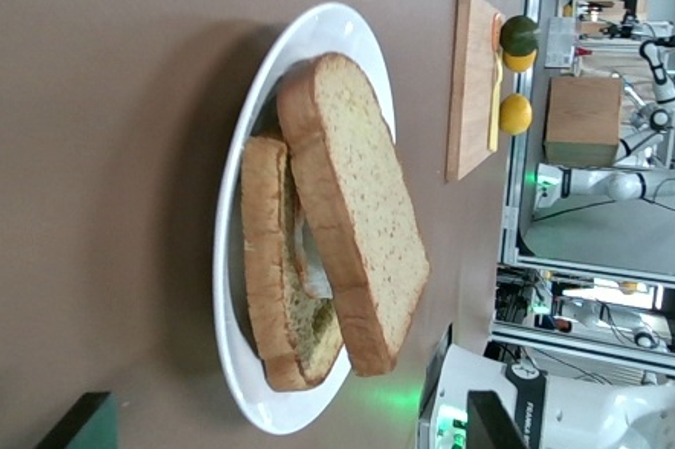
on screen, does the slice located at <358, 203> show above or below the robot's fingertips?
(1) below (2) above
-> 2
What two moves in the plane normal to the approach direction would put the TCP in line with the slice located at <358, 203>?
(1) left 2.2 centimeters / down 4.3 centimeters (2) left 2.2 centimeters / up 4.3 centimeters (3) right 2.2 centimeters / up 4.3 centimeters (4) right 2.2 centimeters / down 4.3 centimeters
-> 3
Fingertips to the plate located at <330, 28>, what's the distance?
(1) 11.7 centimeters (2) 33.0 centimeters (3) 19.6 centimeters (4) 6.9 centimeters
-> 3
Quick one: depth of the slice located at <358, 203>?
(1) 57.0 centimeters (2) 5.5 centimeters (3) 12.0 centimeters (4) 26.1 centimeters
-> 4
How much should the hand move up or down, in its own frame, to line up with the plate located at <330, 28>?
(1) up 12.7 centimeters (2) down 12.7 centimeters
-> 1
